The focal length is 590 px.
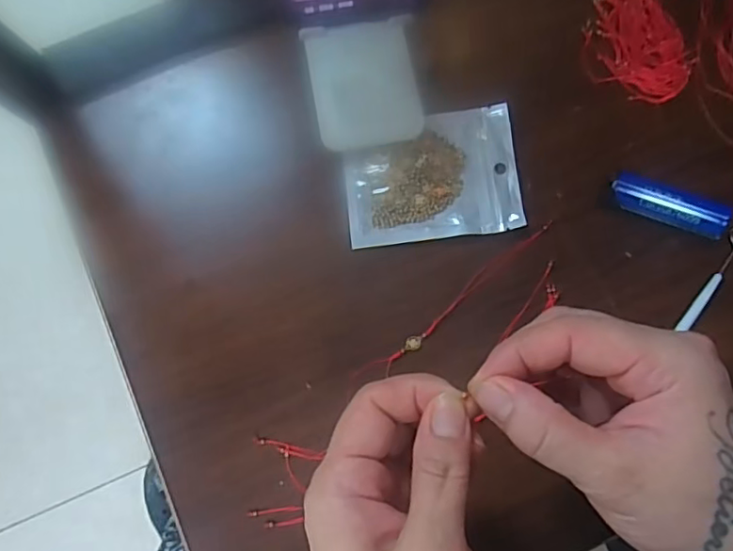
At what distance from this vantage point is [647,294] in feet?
1.140

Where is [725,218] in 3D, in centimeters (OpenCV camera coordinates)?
(21.3, -3.4, 34.0)

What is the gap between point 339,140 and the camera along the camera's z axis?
0.378 metres

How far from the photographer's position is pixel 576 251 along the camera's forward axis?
14.16 inches

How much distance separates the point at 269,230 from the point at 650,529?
26.6 cm

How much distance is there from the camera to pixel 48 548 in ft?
2.323

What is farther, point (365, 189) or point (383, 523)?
point (365, 189)

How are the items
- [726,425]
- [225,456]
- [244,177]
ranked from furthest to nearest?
1. [244,177]
2. [225,456]
3. [726,425]

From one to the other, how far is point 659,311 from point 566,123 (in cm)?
13.3

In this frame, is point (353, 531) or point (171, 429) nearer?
point (353, 531)

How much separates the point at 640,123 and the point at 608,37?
6.3 cm

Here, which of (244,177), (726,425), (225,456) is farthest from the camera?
(244,177)

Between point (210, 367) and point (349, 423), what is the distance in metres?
0.155

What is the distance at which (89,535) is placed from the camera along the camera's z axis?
2.349 ft

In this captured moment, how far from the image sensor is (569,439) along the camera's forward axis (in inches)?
7.92

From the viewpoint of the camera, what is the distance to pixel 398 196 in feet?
1.208

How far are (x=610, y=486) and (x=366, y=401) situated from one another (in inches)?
3.70

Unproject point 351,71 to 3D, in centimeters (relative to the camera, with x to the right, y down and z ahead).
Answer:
(-0.9, -13.0, 38.6)

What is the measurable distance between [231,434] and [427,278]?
0.147 metres

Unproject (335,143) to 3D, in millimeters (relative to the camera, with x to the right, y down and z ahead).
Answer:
(-19, -82, 378)

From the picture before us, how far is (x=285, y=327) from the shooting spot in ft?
1.184

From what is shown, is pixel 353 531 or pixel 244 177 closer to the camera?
pixel 353 531

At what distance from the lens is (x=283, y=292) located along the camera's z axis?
366 mm
